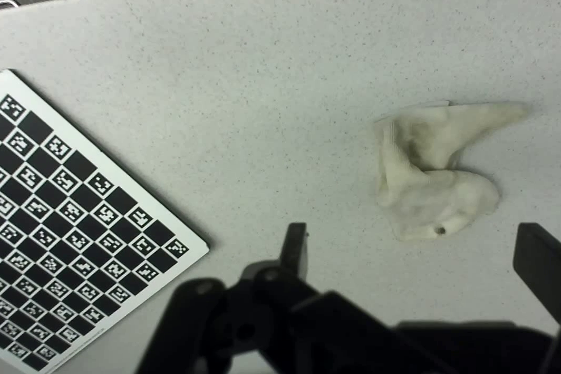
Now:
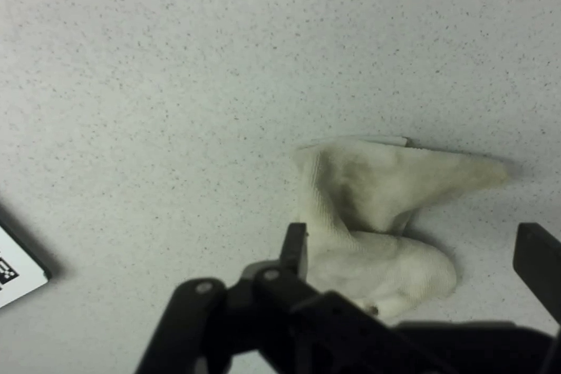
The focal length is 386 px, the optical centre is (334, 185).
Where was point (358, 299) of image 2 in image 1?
[428, 225]
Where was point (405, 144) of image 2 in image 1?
[448, 104]
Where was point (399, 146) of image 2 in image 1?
[446, 106]
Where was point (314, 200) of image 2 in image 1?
[394, 154]
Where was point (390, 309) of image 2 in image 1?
[453, 226]
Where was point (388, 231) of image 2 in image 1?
[446, 167]
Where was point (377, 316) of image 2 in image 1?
[444, 236]
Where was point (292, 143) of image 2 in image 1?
[367, 119]
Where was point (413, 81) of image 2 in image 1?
[446, 60]
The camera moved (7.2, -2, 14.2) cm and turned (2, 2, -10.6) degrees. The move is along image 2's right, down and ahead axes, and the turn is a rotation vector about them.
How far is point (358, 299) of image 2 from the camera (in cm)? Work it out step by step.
Same point in image 1: (428, 225)
Lens distortion: small
Corrected for the turn = (428, 225) rotated by (-2, -2, 10.6) degrees = (404, 254)
Shift in x = 404 − 358 = 46 px
Pixels from centre = 404 − 334 = 70 px
Depth = (focal length × move right − pixels from centre × move ahead) / shift = (386 × 7.2 − 70 × 14.2) / 46 = (2779.2 − 994) / 46 = 1785.2 / 46 = 38.8 cm
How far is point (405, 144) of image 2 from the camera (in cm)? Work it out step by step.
Same point in image 1: (448, 104)
Lens distortion: small
Corrected for the turn = (448, 104) rotated by (-2, -2, 10.6) degrees = (444, 139)
Shift in x = 444 − 405 = 39 px
Pixels from centre = 444 − 334 = 110 px
Depth = (focal length × move right − pixels from centre × move ahead) / shift = (386 × 7.2 − 110 × 14.2) / 39 = (2779.2 − 1562) / 39 = 1217.2 / 39 = 31.2 cm
